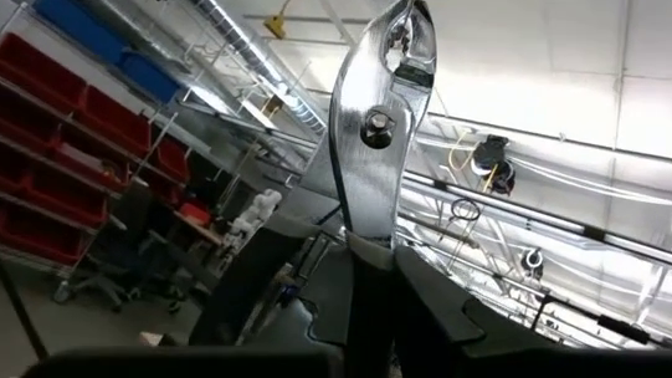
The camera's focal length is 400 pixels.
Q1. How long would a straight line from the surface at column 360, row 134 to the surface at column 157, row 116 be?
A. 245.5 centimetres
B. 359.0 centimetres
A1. B. 359.0 centimetres

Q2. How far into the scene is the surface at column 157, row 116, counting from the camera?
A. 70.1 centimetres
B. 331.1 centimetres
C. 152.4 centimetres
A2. B. 331.1 centimetres

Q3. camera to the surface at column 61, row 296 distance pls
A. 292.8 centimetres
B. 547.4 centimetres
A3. A. 292.8 centimetres

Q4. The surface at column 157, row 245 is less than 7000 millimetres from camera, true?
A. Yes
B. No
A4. A. Yes

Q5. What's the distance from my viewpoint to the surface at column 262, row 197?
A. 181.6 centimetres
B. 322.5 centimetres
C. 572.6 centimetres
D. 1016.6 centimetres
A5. B. 322.5 centimetres

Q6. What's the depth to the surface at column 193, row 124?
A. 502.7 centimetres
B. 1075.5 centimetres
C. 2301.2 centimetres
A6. A. 502.7 centimetres

